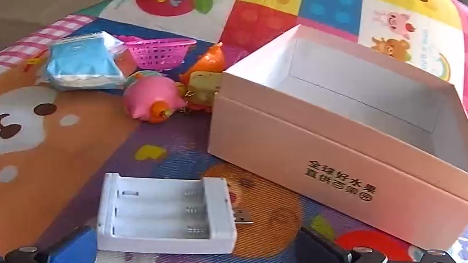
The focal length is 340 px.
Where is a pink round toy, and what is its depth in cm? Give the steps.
Pixel: (151, 98)
Edges: (129, 114), (175, 84)
Size in pixels = √((175 - 129)² + (114 - 84)²) = 55 px
Real size ≈ 4.6 cm
Distance from the camera = focal length × real size / size in pixels = 340 × 4.6 / 55 = 28.4 cm
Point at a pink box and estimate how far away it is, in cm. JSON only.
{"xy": [344, 124], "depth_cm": 18.7}
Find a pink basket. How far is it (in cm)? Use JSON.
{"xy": [156, 53], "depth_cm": 34.5}
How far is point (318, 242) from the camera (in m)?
0.115
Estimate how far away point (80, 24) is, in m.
0.466
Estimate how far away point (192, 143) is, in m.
0.266
